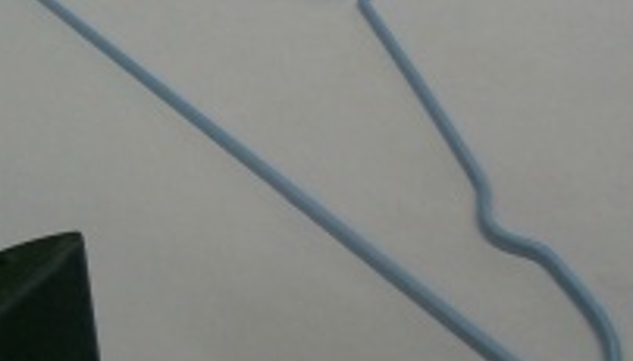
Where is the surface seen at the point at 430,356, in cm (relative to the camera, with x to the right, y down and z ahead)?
(3.7, 5.7, 21.5)

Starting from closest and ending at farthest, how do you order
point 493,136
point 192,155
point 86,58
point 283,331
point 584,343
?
point 584,343 < point 283,331 < point 493,136 < point 192,155 < point 86,58

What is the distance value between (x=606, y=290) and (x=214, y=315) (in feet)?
0.439

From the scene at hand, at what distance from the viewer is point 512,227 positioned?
240 millimetres

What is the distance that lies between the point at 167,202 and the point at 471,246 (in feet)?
0.397

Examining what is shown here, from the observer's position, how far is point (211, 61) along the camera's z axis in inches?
12.80

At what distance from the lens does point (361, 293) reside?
0.769ft

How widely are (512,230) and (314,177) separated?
79mm

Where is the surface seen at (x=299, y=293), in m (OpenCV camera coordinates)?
(-0.006, 0.040, 0.239)

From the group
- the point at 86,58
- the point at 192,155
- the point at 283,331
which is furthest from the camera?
the point at 86,58

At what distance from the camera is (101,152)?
300 millimetres

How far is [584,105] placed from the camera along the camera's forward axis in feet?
0.885

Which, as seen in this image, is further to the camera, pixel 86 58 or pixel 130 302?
pixel 86 58

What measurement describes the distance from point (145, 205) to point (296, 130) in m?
0.068

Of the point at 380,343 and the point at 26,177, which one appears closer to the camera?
the point at 380,343

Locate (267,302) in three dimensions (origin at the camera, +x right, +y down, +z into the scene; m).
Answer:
(-0.017, 0.043, 0.239)

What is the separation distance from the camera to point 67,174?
29.6 centimetres

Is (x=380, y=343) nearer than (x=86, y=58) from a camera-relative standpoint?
Yes

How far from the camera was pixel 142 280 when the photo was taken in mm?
254

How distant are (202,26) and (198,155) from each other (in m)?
0.084

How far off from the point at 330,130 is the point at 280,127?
0.022 metres

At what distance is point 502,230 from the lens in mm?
236

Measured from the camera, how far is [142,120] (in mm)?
308
